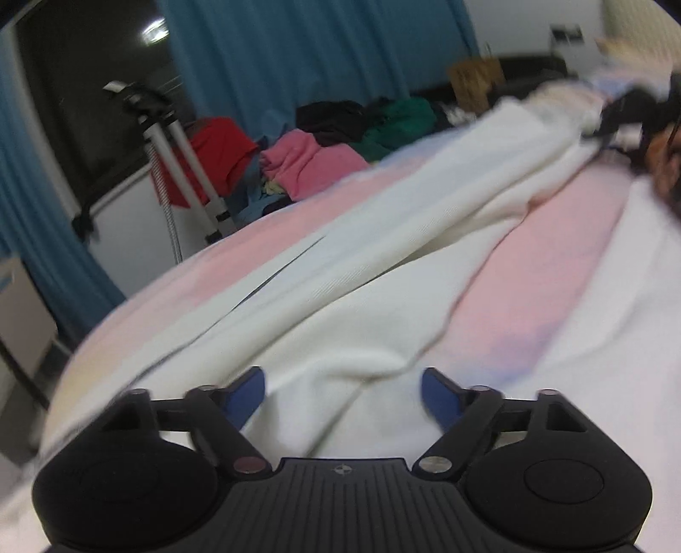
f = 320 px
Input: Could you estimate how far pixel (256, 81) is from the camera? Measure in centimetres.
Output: Somewhere near 115.5 centimetres.
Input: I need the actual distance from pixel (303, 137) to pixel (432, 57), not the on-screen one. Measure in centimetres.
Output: 95.8 centimetres
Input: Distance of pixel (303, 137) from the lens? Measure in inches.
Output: Approximately 46.1 inches.
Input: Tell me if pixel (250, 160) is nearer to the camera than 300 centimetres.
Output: yes
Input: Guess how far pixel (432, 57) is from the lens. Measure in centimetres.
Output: Close to 135.3 centimetres.
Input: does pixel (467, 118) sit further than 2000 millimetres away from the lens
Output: no
